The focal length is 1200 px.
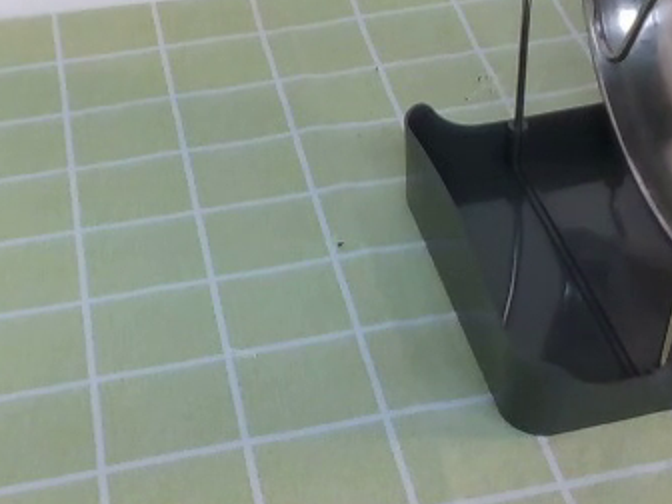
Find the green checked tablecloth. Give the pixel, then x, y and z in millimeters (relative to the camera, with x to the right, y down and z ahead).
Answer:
[59, 355], at (-104, 39, 452)

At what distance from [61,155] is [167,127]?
0.161 ft

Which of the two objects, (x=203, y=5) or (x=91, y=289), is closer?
(x=91, y=289)

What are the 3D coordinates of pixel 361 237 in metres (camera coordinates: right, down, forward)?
(0.010, -0.006, 0.494)

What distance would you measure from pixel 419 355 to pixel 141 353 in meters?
0.104

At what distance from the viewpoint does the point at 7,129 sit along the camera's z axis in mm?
555

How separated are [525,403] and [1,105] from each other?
29.9cm

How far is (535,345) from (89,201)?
0.200 meters

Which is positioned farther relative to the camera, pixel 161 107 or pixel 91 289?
pixel 161 107

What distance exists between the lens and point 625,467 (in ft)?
1.333

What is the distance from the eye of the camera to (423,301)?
466 millimetres

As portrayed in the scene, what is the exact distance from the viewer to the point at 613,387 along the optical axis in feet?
1.323

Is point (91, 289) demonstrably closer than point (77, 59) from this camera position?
Yes

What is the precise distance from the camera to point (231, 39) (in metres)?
0.601

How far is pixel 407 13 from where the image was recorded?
613mm

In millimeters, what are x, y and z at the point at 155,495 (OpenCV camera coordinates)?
(-61, 81, 405)

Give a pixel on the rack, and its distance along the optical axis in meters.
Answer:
[579,355], 0.443 meters

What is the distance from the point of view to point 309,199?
51.2cm

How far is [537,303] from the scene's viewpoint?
464mm
